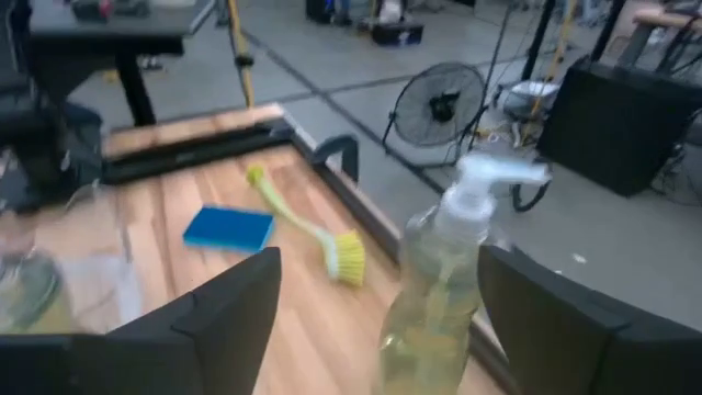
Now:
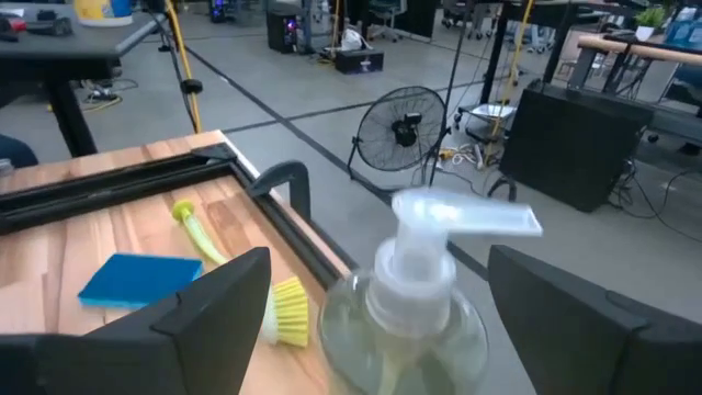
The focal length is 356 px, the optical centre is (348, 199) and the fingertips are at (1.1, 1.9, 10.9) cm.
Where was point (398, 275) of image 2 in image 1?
[457, 205]
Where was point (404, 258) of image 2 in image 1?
[462, 196]
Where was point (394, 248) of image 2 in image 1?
[455, 191]
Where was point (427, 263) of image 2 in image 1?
[477, 200]
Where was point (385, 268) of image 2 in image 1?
[449, 201]
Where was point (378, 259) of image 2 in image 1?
[444, 198]
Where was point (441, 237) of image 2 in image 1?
[489, 183]
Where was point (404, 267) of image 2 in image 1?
[461, 201]
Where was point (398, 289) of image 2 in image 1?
[456, 213]
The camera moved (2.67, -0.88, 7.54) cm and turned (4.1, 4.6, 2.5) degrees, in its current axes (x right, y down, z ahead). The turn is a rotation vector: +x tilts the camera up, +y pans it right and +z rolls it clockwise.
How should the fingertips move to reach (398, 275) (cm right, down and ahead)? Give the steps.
Same point in image 1: (457, 205)
Lens distortion: small
Without the rotation = (457, 205) rotated by (-4.1, -4.6, -2.5) degrees = (427, 226)
Shift in y = 226 − 275 = -49 px
Pixels from centre = 226 − 199 = 27 px
Depth = (focal length × move down − pixels from centre × move ahead) / shift = (356 × (-0.88) − 27 × 7.54) / (-49) = (-313.28 − 203.58) / (-49) = -516.86 / (-49) = 10.5 cm
Right of the camera = (x − centre x) × depth / focal length = (398 − 348) × 10.5 / 356 = 1.5 cm
Down from the camera = (y − centre y) × depth / focal length = (275 − 199) × 10.5 / 356 = 2.2 cm
Offset = (right, down, depth) − fingertips = (1.5, 2.2, 10.5) − (1.1, 1.9, 10.9) = (0.4, 0.3, -0.4) cm
Is that point where the fingertips would close? yes
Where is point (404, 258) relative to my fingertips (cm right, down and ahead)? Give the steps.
Same point in image 1: (462, 196)
Lens distortion: small
Without the rotation = (462, 196) rotated by (-4.1, -4.6, -2.5) degrees = (432, 217)
Shift in y = 217 − 258 = -41 px
Pixels from centre = 217 − 199 = 18 px
Depth = (focal length × move down − pixels from centre × move ahead) / shift = (356 × (-0.88) − 18 × 7.54) / (-41) = (-313.28 − 135.72) / (-41) = -449 / (-41) = 11.0 cm
Right of the camera = (x − centre x) × depth / focal length = (404 − 348) × 11.0 / 356 = 1.7 cm
Down from the camera = (y − centre y) × depth / focal length = (258 − 199) × 11.0 / 356 = 1.8 cm
Offset = (right, down, depth) − fingertips = (1.7, 1.8, 11.0) − (1.1, 1.9, 10.9) = (0.6, -0.1, 0.1) cm
Is that point where the fingertips would close? yes
